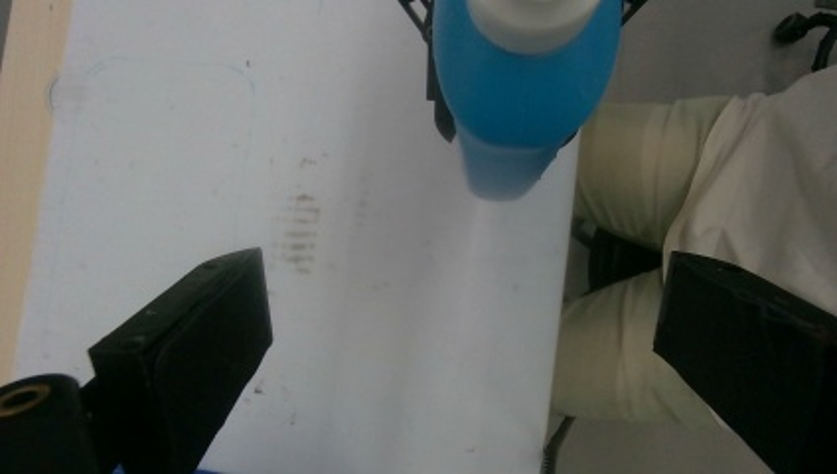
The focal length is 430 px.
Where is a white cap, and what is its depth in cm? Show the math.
Pixel: (532, 18)
Edge pixels: (476, 27), (583, 27)
Size in the image = 583 - 476 = 107 px
True size ≈ 2.4 cm
Distance = focal length × true size / size in the image = 430 × 2.4 / 107 = 9.6 cm
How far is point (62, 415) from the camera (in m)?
0.054
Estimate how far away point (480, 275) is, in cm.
37.8
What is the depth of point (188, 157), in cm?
40.6
